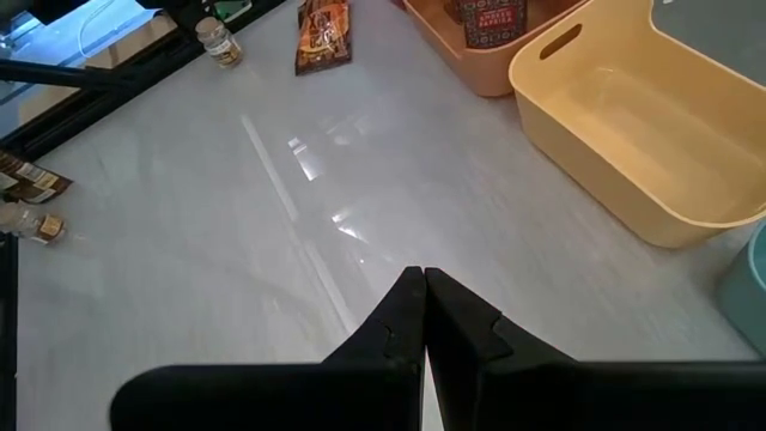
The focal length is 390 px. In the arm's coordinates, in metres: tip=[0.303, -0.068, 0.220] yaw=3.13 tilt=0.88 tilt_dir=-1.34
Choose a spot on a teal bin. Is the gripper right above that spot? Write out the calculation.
Teal bin: pixel (740, 285)
Spot straight below the gripper: (482, 372)
Error right in the image ≈ 0.165 m
Error up in the image ≈ 0.040 m
Image right, in the arm's axes = (cos(yaw), sin(yaw)) = (cos(3.13), sin(3.13)) = (-1.000, 0.012)
Image up, in the arm's axes = (-sin(yaw), cos(yaw)) = (-0.012, -1.000)
Move = error right * image right + error up * image up = 0.165 * (-1.000, 0.012) + 0.040 * (-0.012, -1.000) = (-0.165, -0.038) m
New position = tip + move = (0.303, -0.068) + (-0.165, -0.038) = (0.138, -0.106) m
Distance to move = sqrt((-0.165)^2 + (-0.038)^2) = 0.169 m
Lined up (within 0.02 m)? 0.169 >= 0.02, so no
